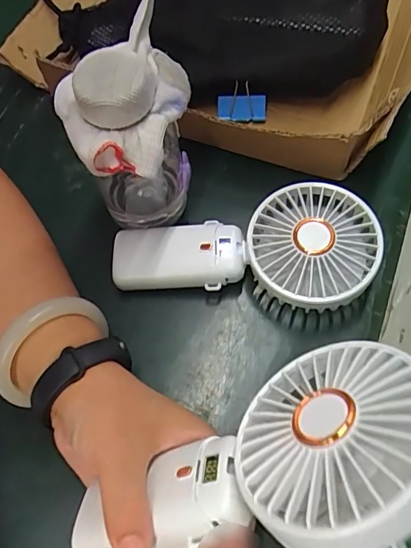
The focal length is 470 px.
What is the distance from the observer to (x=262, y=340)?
13.38 inches

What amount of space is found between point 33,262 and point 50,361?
2.60 inches

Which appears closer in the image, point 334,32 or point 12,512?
point 12,512

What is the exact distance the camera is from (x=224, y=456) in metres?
0.230

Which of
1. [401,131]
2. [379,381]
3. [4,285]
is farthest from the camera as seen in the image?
[401,131]

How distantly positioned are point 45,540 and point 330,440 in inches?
8.23

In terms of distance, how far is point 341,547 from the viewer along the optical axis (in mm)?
170

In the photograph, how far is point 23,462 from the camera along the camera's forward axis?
1.056ft

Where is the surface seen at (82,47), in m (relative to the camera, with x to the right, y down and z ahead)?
(-0.112, -0.207, 0.411)

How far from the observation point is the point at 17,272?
29.4 centimetres

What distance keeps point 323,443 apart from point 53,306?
0.180m

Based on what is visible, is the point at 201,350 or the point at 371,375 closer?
the point at 371,375

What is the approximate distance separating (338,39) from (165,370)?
0.970 feet

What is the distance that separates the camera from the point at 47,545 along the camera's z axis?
0.302 m

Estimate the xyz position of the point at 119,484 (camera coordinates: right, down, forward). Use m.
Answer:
(-0.040, 0.095, 0.225)

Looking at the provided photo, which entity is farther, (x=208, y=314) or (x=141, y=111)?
(x=208, y=314)

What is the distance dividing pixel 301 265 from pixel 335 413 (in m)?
0.148

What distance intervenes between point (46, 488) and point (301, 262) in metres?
0.223

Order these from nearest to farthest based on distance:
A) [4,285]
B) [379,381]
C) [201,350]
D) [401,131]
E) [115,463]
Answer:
[379,381] → [115,463] → [4,285] → [201,350] → [401,131]

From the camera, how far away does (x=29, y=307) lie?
29.2 centimetres

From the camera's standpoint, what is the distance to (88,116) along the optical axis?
0.825 feet

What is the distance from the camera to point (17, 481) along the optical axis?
1.036ft

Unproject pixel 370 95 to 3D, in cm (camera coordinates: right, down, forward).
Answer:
(14.7, -16.0, 41.3)
